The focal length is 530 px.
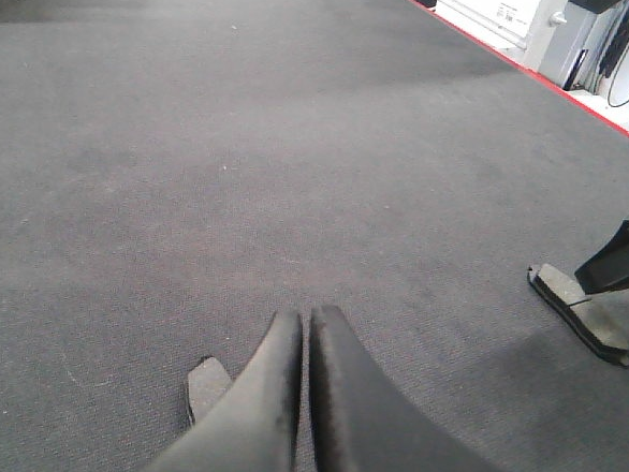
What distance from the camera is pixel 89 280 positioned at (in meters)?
0.391

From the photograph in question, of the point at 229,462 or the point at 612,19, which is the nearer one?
the point at 229,462

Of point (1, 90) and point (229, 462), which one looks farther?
point (1, 90)

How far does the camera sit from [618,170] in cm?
70.0

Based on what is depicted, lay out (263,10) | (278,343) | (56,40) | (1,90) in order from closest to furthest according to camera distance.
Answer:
1. (278,343)
2. (1,90)
3. (56,40)
4. (263,10)

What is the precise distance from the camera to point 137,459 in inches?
11.83

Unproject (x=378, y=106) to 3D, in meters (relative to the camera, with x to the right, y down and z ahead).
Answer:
(0.090, -0.182, 0.738)

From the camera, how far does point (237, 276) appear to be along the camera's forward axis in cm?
41.8

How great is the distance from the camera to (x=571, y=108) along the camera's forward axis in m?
0.831

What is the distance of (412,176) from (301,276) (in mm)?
248

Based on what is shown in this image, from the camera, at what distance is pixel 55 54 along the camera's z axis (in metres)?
0.709

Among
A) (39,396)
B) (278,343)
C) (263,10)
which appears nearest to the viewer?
(278,343)

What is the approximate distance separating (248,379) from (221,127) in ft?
1.707

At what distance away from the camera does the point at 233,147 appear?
0.555m

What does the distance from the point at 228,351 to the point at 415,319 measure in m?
0.166

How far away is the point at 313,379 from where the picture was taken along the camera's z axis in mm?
102

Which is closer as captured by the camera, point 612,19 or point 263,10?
point 263,10

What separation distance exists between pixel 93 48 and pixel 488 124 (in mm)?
569

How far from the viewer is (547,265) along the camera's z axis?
1.665ft

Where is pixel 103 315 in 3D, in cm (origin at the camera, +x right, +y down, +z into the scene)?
(-14.6, 5.5, 36.9)

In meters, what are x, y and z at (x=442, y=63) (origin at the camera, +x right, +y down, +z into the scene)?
(0.220, -0.296, 0.902)

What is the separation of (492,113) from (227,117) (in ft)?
1.287
